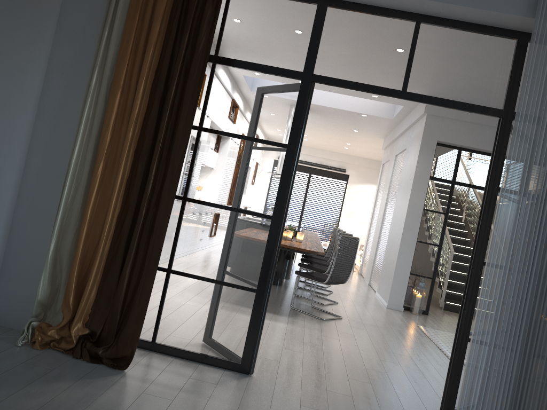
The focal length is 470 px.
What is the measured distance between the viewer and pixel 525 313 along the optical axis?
2897mm

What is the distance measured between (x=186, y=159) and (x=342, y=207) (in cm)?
1273

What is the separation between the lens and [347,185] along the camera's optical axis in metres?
15.7

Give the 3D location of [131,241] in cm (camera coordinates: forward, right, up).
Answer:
(300, -90, -31)

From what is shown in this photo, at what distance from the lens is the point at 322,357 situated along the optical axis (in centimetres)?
404

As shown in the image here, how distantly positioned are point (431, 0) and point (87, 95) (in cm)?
233

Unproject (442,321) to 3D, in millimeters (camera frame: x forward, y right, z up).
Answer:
(7193, 2568, -1953)

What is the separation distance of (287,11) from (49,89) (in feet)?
5.72

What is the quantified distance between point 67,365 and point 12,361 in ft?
0.97

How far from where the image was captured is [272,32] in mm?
3377

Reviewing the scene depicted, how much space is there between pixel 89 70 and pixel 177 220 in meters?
1.19

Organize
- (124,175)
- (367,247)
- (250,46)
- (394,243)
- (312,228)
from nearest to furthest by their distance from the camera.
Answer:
(124,175) < (250,46) < (394,243) < (367,247) < (312,228)

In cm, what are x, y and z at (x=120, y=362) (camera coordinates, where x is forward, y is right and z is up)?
(296, -96, -106)

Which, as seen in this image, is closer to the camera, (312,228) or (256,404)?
(256,404)

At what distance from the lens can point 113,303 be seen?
2.98m

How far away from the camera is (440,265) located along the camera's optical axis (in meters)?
8.93

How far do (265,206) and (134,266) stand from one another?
37.7 inches

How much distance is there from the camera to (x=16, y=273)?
322cm

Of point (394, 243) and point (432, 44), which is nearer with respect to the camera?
point (432, 44)

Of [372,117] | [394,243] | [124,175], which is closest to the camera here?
[124,175]

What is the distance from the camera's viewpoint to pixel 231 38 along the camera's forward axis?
11.2 ft

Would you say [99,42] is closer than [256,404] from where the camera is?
No

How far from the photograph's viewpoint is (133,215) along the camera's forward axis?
3065mm
